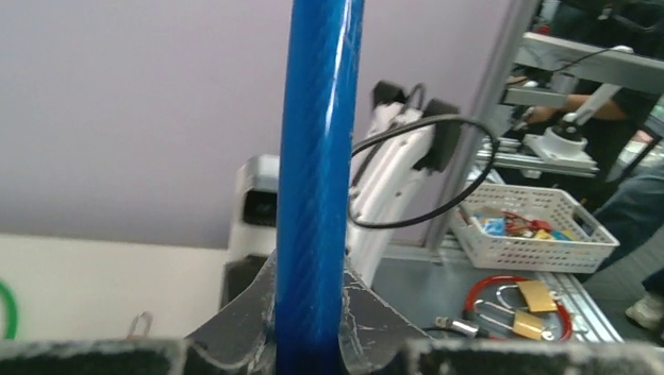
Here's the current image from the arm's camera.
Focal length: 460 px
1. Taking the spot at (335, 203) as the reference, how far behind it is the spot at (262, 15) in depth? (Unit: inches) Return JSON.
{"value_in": 23.2}
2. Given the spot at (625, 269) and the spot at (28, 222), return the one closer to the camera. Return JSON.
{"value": "spot at (28, 222)"}
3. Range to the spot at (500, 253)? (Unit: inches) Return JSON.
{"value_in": 34.5}
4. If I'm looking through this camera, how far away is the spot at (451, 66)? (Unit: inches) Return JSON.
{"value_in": 28.9}
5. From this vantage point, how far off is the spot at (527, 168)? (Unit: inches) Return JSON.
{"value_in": 51.8}
